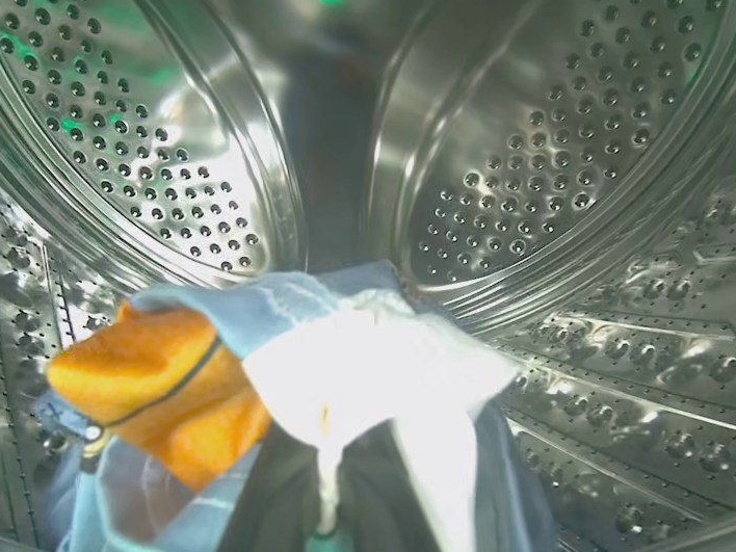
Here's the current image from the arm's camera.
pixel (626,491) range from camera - 23.9 cm.
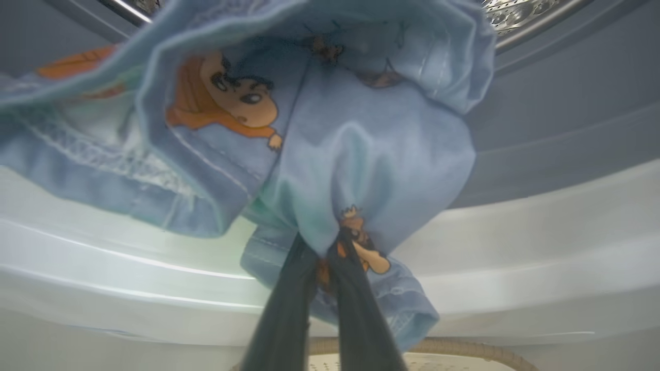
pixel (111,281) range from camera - 12.8 cm.
